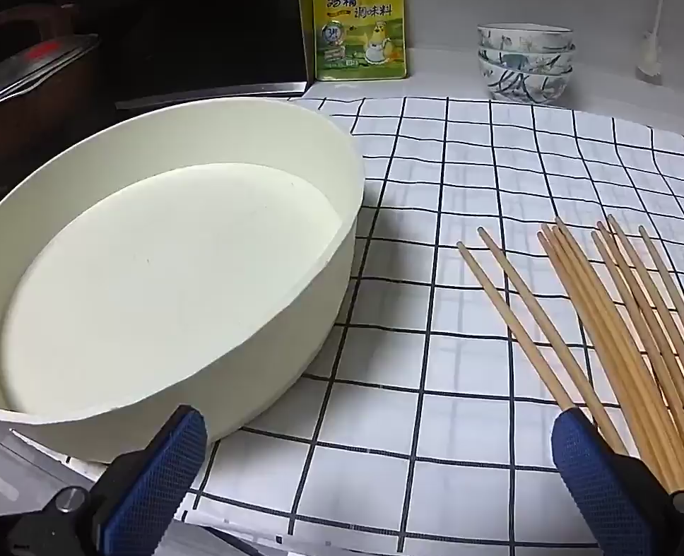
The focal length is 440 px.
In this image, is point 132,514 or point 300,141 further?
point 300,141

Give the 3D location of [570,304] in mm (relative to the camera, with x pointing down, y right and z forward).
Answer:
(16, 142, 242)

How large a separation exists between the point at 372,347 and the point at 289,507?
3.91 inches

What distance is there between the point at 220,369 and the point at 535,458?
0.482 ft

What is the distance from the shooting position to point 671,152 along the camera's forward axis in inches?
14.04

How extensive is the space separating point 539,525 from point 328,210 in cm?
22.8

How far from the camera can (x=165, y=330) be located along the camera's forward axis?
22.6cm

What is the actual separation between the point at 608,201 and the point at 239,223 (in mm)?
301

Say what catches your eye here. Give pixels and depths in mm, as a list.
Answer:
- cream basin (310,148): 296 mm

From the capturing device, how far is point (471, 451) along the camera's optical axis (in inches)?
7.24

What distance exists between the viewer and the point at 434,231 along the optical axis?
0.994 ft

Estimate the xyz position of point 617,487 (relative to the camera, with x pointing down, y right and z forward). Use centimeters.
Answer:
(4.2, 5.5, 6.6)

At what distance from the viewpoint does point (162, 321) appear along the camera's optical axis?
232 mm

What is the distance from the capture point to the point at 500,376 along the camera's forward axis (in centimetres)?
21.3

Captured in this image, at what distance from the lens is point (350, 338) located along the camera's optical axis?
24.2 cm

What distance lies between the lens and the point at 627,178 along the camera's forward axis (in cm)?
34.2

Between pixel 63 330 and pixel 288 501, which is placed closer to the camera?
pixel 288 501
